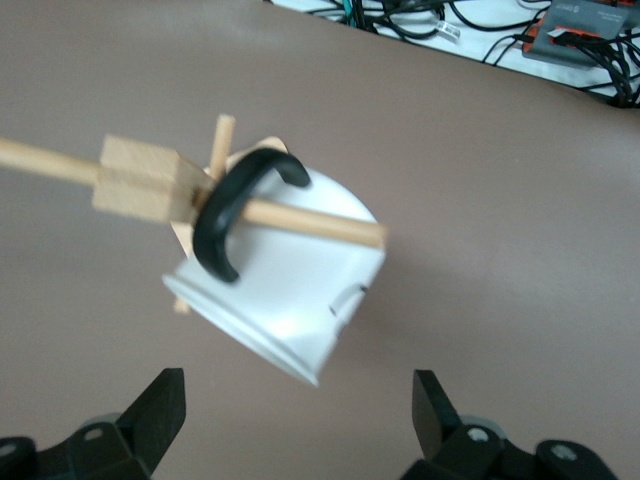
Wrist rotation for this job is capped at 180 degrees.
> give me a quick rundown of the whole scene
A white mug with a black handle hangs on a wooden rack with round pegs, over a plain brownish-grey surface. Two black gripper fingers reach in from the bottom edge. Dark cables and some grey and orange hardware sit on a white area at the top right.
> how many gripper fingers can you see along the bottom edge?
Two.
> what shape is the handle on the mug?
It's a curved C-shaped loop.
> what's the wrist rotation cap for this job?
The wrist rotation cap is 180 degrees.
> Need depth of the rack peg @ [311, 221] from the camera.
160 millimeters
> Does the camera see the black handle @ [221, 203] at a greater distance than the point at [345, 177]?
no
